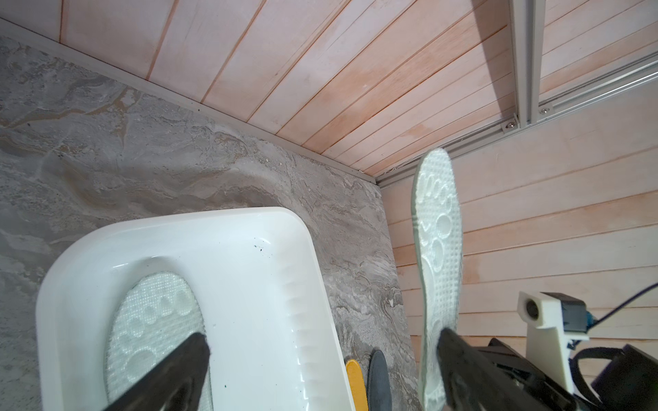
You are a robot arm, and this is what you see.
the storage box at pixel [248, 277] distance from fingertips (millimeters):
234
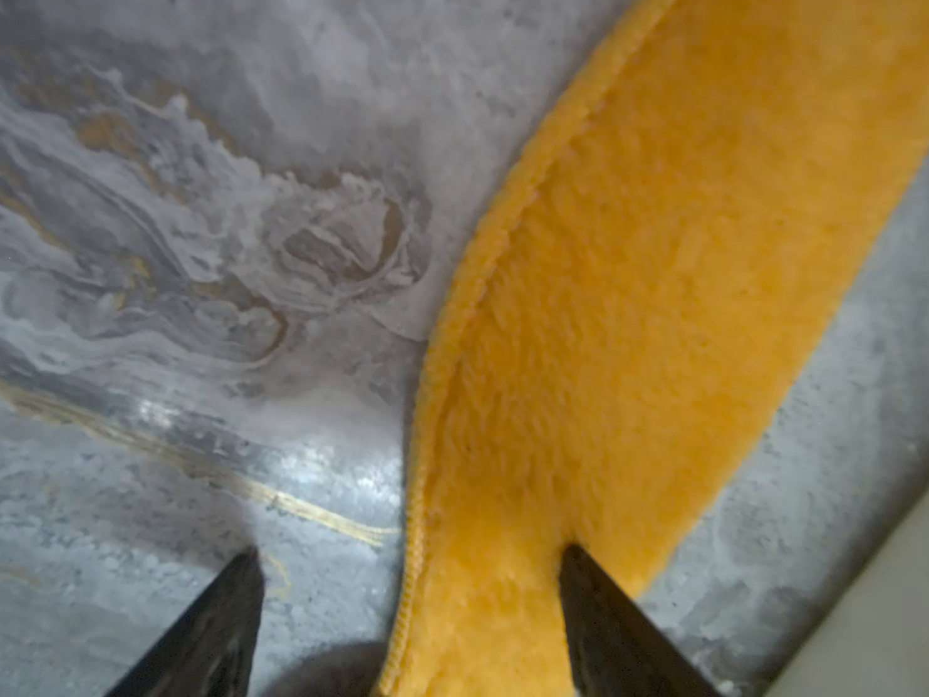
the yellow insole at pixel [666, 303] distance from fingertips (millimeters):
75
